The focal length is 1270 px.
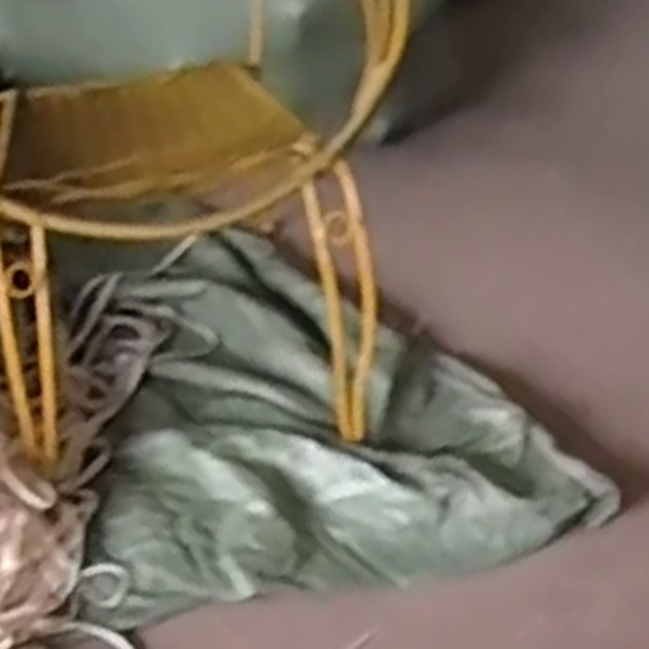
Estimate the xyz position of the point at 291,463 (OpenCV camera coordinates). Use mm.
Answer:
(-32, 132, 1218)

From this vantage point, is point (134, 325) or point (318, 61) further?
point (318, 61)

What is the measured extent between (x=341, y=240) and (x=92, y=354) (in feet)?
1.174

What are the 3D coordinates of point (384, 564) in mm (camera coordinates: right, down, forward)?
(56, 226, 1215)

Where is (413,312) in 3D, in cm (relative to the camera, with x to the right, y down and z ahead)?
(9.6, -1.3, 138.4)

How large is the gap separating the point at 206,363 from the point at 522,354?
33.8 centimetres

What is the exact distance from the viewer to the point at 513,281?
1.443 m

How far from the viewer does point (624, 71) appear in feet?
5.160

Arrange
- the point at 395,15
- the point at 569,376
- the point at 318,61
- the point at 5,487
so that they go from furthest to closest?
1. the point at 318,61
2. the point at 569,376
3. the point at 395,15
4. the point at 5,487

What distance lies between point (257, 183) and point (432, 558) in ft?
1.268

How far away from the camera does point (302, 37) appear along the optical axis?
147.7cm

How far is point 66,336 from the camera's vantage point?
1.346 m

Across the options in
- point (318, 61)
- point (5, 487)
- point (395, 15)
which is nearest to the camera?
point (5, 487)

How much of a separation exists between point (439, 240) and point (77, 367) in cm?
44.7

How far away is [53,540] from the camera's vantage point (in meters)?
1.128

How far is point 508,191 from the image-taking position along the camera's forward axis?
1569 millimetres

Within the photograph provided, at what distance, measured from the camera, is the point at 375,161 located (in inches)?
63.08

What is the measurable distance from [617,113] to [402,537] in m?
0.661

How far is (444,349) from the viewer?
1.359m

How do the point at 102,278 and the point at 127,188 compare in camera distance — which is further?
the point at 102,278

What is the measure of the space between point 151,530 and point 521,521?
1.110ft

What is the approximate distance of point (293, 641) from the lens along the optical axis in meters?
1.116

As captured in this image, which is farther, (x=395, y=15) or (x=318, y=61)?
(x=318, y=61)
